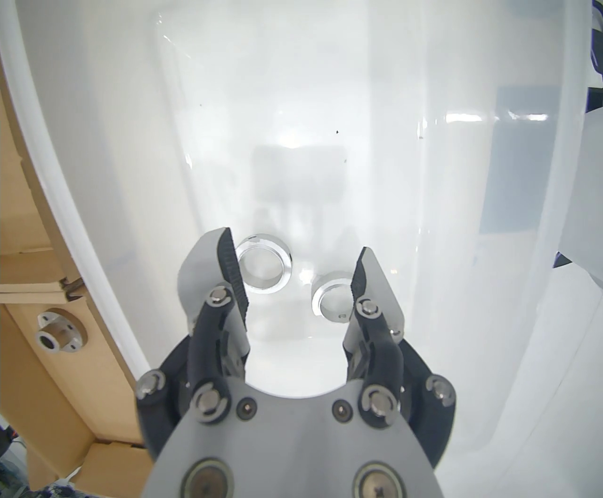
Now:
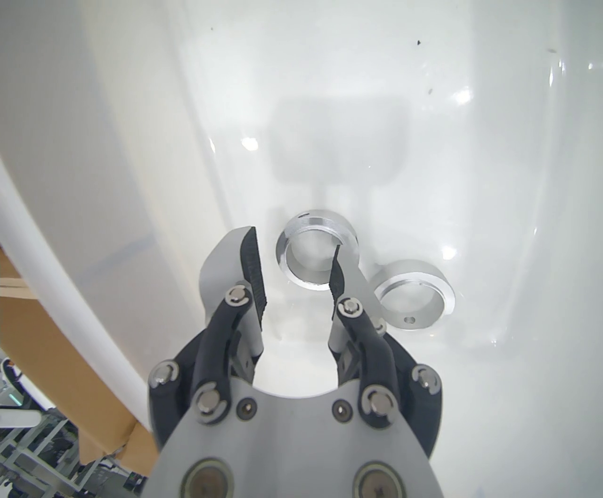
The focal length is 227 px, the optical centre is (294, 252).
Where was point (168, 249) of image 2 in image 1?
[146, 261]
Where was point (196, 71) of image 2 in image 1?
[184, 127]
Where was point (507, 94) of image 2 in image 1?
[396, 159]
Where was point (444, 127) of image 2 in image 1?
[357, 179]
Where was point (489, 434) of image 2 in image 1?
hidden
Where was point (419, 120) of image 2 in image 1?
[340, 173]
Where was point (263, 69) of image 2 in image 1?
[234, 131]
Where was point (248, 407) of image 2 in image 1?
on the gripper
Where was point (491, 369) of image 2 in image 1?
hidden
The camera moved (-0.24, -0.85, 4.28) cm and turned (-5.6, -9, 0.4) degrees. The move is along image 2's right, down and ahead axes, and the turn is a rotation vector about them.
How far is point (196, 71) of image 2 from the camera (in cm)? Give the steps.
In image 1: (184, 127)
Lens distortion: too large to triangulate
Depth by eye ≈ 11.2 cm
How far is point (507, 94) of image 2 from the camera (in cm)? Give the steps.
In image 1: (396, 159)
Lens distortion: too large to triangulate
Depth by eye ≈ 9.2 cm
